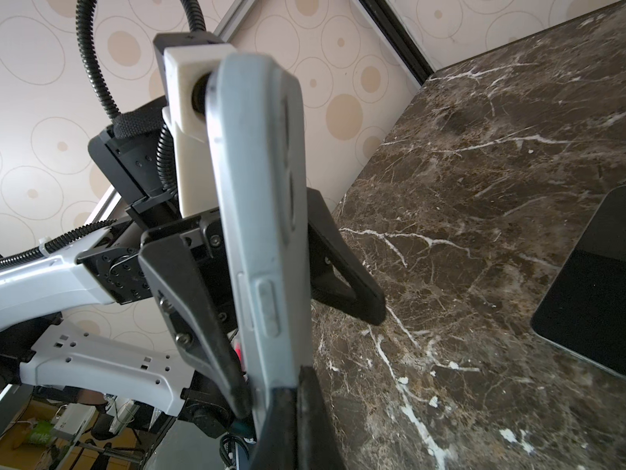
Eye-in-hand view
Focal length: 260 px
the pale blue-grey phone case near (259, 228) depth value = 6.3 cm
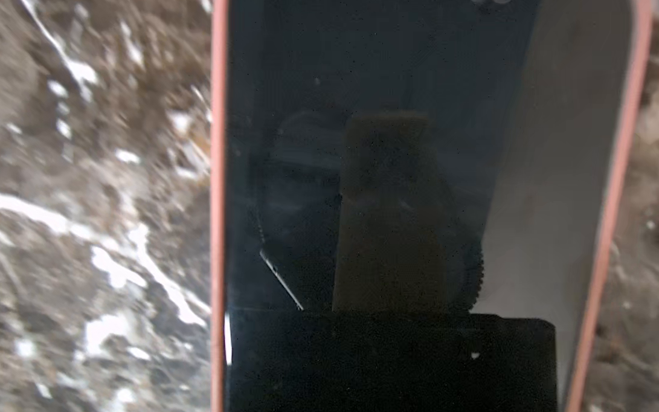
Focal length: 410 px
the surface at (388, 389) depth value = 8.2 cm
